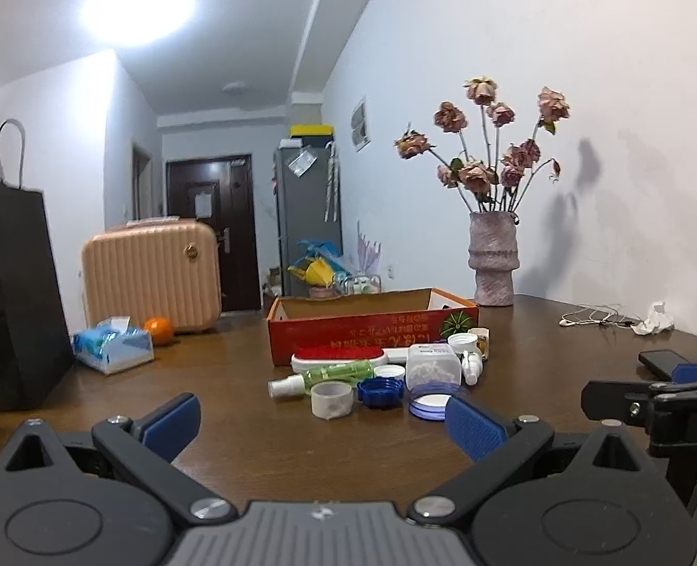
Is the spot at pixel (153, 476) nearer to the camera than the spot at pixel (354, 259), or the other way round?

the spot at pixel (153, 476)

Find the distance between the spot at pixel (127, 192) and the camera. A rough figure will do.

about 10 feet

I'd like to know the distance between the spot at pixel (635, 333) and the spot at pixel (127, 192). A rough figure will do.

about 12 feet

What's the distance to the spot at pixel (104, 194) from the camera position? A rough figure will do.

about 8 feet

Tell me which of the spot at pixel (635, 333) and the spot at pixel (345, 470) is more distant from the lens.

the spot at pixel (635, 333)

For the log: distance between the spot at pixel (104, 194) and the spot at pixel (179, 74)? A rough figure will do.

about 5 feet

